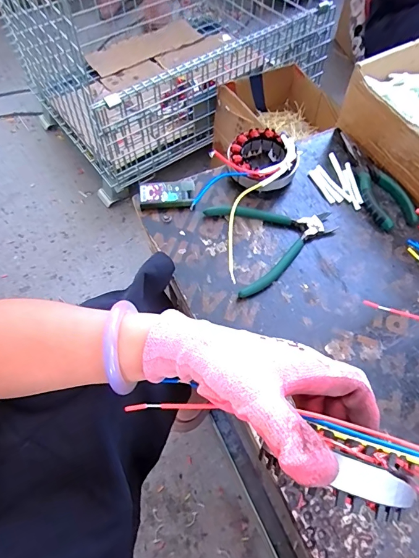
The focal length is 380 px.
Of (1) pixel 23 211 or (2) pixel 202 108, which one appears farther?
(1) pixel 23 211

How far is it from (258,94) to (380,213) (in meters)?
0.746

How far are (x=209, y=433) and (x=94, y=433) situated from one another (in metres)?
0.569

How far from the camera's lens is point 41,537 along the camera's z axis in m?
0.324

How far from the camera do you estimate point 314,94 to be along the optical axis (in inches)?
40.37

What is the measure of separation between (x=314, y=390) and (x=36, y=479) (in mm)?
254

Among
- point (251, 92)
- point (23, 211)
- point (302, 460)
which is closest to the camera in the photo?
point (302, 460)

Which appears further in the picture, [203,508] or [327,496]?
[203,508]

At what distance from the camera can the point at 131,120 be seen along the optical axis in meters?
0.924

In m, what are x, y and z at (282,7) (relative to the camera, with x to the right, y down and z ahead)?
(0.238, -0.882, 1.236)

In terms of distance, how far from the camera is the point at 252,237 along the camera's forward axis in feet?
1.463

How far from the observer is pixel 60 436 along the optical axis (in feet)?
1.064

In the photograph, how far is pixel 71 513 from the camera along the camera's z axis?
335mm

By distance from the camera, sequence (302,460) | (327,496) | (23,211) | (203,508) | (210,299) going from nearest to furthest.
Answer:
(302,460) < (327,496) < (210,299) < (203,508) < (23,211)

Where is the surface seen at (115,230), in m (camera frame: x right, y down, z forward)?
(-0.279, -0.143, 1.125)

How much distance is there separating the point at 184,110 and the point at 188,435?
2.702 ft

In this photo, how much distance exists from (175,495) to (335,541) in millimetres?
583

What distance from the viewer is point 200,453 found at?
2.753ft

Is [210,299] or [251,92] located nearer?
[210,299]

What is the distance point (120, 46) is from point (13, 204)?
717 mm

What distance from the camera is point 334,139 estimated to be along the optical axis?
0.528 meters

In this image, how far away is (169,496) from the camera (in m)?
0.802

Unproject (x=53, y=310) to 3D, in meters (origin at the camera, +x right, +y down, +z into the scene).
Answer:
(-0.119, 0.024, 0.290)
